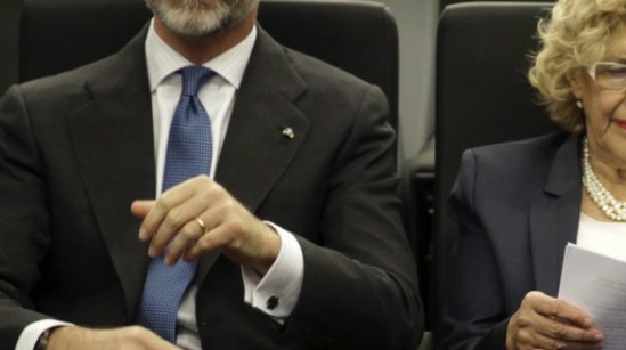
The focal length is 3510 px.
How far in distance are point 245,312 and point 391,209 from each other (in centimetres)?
34

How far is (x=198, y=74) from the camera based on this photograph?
220 inches

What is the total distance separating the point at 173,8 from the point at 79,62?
0.55 metres

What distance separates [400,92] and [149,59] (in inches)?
85.0

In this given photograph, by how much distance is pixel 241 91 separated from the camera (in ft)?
18.2

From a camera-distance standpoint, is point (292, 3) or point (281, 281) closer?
point (281, 281)

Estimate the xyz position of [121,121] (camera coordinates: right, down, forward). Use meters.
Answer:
(-0.30, -0.08, 5.50)

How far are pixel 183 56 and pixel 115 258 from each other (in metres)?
0.48

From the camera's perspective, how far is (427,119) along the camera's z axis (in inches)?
307

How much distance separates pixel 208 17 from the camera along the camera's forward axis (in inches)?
217

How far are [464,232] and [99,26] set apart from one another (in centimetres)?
84

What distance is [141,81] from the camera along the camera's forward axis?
220 inches

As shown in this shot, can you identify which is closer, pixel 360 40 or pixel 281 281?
pixel 281 281

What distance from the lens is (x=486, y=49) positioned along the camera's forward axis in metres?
6.00

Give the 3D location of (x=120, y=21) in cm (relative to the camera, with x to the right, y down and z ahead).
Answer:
(-33, -27, 606)

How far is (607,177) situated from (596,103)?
0.47ft

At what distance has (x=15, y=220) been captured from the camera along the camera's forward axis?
5.32m

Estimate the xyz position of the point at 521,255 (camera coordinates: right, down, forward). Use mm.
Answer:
(324, 126, 5450)

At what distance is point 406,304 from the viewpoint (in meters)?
5.27

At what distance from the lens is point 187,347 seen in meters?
5.33
